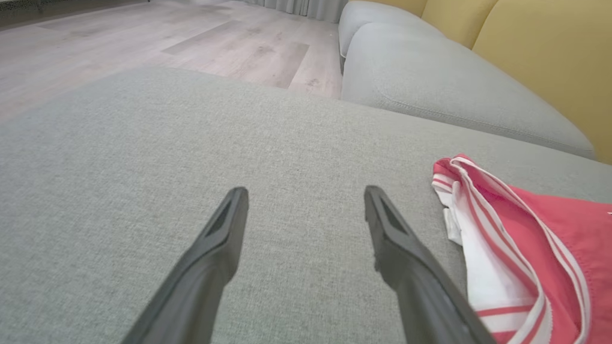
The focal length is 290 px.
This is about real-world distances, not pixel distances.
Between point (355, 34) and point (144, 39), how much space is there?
1207mm

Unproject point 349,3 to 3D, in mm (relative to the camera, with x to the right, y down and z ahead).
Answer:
(366, -1413, 2435)

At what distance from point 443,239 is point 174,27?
227.0cm

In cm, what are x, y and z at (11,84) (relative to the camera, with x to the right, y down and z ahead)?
(-108.1, -32.2, 102.0)

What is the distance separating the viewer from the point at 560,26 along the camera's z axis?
92.8 centimetres

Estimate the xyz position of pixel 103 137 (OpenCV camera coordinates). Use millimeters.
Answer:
(-191, -32, 272)

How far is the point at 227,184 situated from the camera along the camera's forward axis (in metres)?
0.243

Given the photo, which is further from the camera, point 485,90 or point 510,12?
point 510,12

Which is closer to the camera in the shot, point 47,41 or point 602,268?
point 602,268

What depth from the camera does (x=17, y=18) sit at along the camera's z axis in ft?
5.248

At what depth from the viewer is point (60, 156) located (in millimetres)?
242

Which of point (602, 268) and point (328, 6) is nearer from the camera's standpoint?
point (602, 268)

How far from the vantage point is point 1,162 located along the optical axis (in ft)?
0.749

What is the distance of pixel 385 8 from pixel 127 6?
2.003 m

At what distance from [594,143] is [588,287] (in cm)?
77.5

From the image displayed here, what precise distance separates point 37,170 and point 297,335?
238mm

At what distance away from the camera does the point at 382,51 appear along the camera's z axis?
922 mm

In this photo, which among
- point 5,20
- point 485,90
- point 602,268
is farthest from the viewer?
point 5,20

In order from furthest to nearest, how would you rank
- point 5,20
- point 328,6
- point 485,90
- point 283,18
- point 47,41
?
point 328,6 → point 283,18 → point 5,20 → point 47,41 → point 485,90

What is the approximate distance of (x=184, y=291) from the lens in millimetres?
64

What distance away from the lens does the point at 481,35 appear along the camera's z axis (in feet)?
4.721

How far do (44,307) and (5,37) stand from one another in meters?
1.921

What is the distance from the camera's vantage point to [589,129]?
73.8 cm
